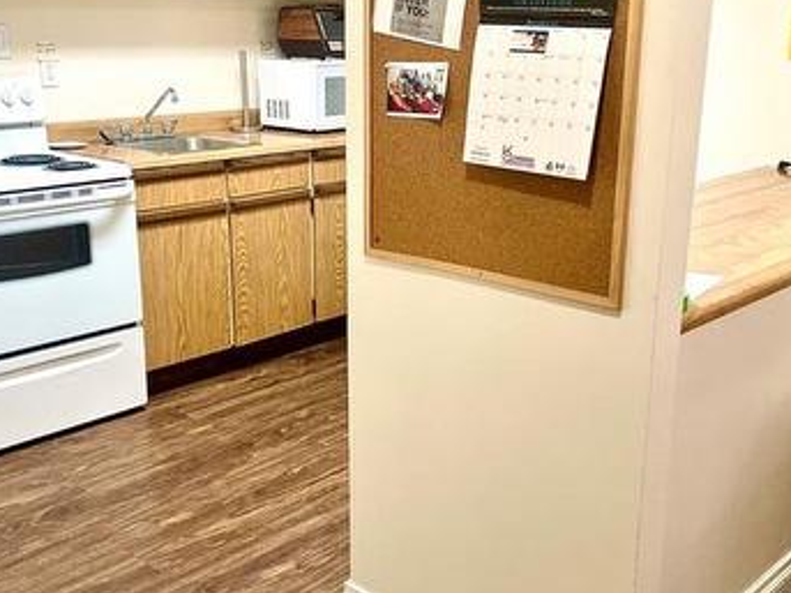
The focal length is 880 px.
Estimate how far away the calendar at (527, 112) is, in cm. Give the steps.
Edge pixels: (543, 26), (520, 172)
Real size: about 25.0 cm
Apparent size = sqrt((543 - 520)^2 + (172 - 26)^2) = 148 px
Distance = focal length * real size / apparent size = 880 * 25.0 / 148 = 148.6 cm
